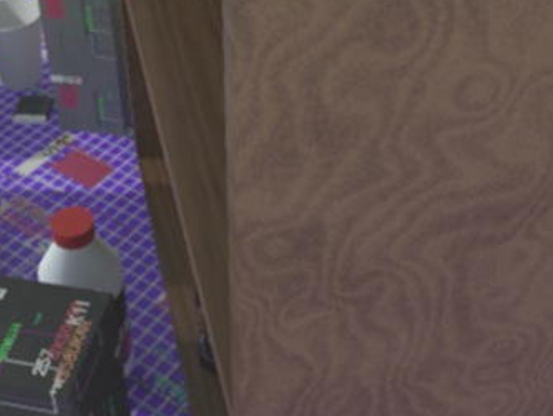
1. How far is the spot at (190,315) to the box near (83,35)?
29.7cm
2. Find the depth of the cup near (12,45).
93.6cm
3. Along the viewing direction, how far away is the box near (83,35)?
84.8cm
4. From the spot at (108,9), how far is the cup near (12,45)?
16.9cm
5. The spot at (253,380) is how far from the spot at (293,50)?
15.5cm
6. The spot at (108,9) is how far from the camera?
82.3cm
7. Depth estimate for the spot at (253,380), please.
36.3cm
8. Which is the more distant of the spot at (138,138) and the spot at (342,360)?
the spot at (138,138)
